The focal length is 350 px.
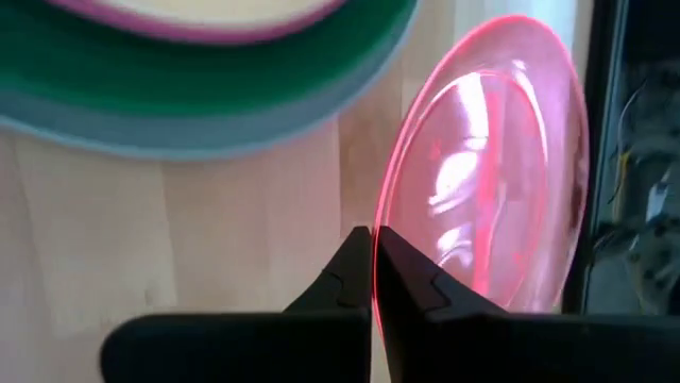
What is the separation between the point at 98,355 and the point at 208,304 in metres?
0.05

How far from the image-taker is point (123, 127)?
119 millimetres

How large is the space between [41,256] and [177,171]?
5.6cm

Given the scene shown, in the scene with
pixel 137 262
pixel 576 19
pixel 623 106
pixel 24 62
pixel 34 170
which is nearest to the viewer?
pixel 24 62

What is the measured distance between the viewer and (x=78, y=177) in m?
0.13

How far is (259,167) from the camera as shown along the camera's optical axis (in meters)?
0.16

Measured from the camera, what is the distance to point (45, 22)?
0.328 feet

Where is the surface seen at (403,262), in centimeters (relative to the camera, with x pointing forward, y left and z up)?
(8.0, -1.5, -1.6)

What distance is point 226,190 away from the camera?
0.16m

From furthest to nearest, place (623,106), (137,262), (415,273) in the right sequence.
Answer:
(623,106), (137,262), (415,273)

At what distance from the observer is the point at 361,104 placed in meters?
0.19

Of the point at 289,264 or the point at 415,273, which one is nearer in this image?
the point at 415,273

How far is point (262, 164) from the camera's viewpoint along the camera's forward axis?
0.17 m

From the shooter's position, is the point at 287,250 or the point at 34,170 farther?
the point at 287,250

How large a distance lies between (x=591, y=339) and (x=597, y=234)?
15.18 inches

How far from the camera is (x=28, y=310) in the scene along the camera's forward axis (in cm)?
12.7

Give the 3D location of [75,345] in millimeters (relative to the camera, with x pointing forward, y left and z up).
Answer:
(136, 105, -60)

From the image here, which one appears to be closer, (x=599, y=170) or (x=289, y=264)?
(x=289, y=264)

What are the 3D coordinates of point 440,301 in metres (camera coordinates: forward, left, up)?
(0.063, -0.018, -0.020)

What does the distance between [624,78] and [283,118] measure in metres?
0.34

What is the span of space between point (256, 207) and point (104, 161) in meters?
0.06

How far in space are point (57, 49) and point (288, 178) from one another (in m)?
0.10

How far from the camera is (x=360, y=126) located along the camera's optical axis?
0.19 m
